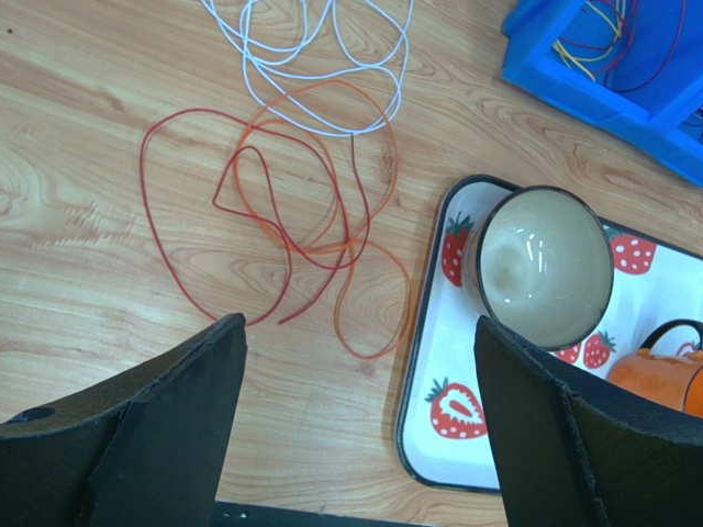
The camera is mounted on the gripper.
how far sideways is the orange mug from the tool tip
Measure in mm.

295 mm right.

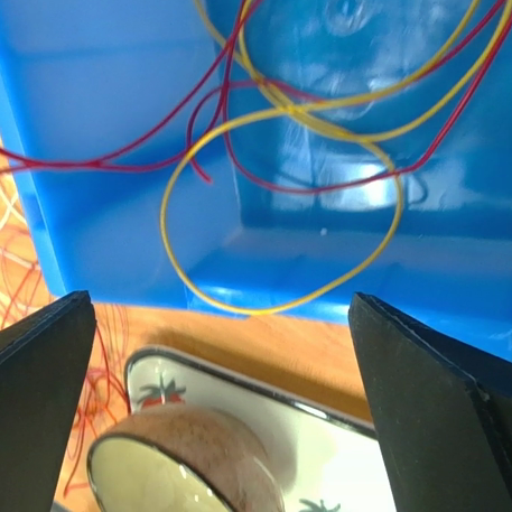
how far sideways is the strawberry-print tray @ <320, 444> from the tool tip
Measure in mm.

55 mm right.

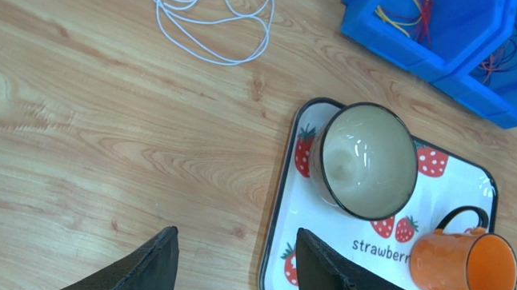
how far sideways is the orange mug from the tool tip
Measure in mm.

253 mm right.

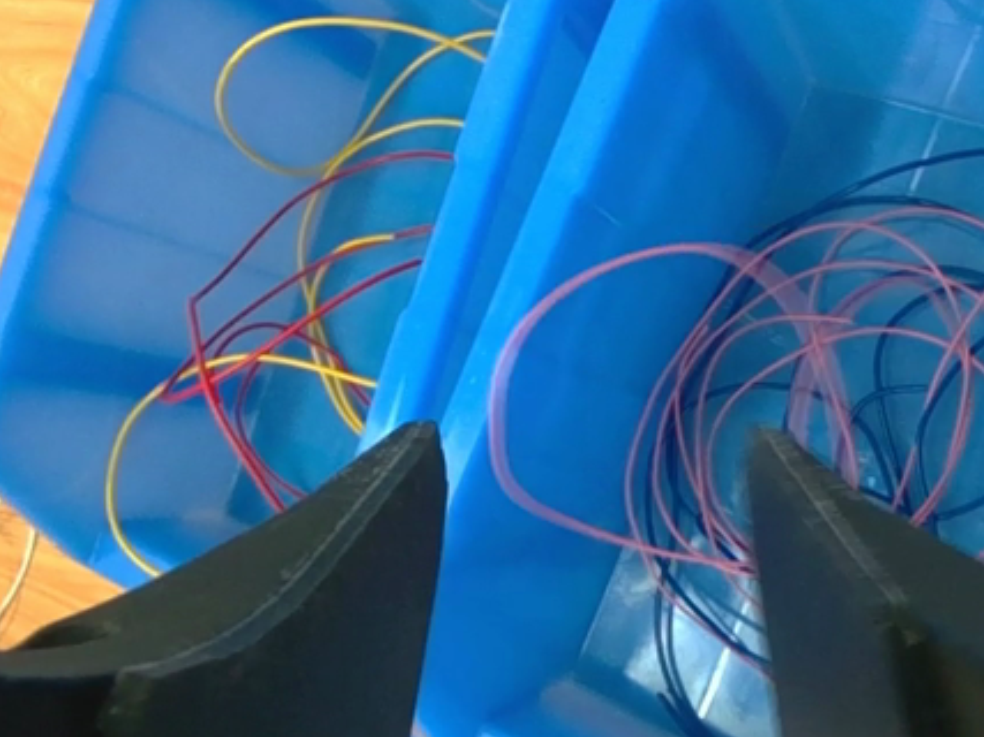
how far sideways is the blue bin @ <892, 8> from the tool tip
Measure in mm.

72 mm right.

